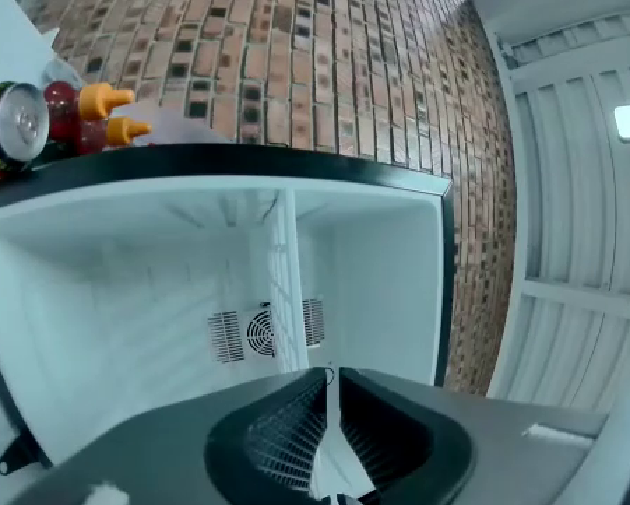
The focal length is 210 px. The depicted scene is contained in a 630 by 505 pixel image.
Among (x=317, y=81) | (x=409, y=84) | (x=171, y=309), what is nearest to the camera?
(x=171, y=309)

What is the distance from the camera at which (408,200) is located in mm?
187

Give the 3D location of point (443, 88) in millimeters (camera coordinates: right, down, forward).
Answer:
(498, -675, 644)

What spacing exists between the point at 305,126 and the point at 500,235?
1.072 meters

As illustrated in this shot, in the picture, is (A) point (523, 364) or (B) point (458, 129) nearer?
(B) point (458, 129)

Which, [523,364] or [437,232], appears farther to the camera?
[523,364]

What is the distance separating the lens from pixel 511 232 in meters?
0.913

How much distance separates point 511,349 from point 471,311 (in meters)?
1.113

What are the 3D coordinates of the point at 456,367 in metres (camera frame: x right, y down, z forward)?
(0.678, 0.556, 0.805)

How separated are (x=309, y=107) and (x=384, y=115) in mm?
240

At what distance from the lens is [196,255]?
0.950ft

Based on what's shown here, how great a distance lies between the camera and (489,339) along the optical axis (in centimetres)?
91.9

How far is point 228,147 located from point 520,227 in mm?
1570

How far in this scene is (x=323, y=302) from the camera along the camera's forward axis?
0.369 metres

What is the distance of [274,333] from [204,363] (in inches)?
4.94

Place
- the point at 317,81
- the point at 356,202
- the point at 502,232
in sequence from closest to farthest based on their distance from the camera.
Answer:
the point at 356,202
the point at 317,81
the point at 502,232

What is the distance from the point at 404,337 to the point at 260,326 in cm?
22.0

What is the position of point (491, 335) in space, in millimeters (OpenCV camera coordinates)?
(1005, 469, 917)

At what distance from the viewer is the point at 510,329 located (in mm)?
1047

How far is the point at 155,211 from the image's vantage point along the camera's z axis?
0.497 ft

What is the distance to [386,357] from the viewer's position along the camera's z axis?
0.261 metres

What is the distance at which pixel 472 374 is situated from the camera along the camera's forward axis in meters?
0.895

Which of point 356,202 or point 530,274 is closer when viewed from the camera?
point 356,202
